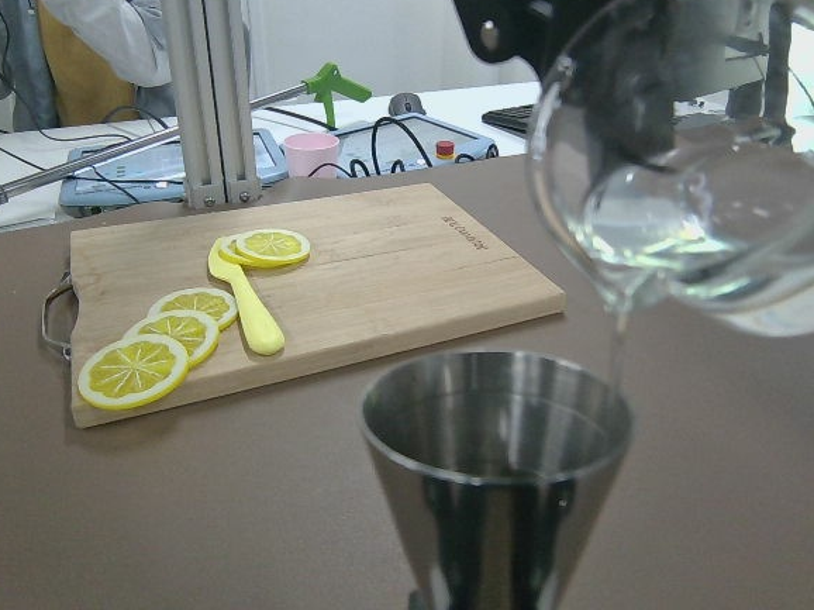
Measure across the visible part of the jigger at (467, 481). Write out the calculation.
True size ~ 3.7 cm
Edges: (380, 481), (611, 481)
Size in the image = 611 - 380 = 231 px
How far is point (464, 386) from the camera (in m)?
0.136
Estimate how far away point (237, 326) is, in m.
0.428
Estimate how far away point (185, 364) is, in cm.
37.9
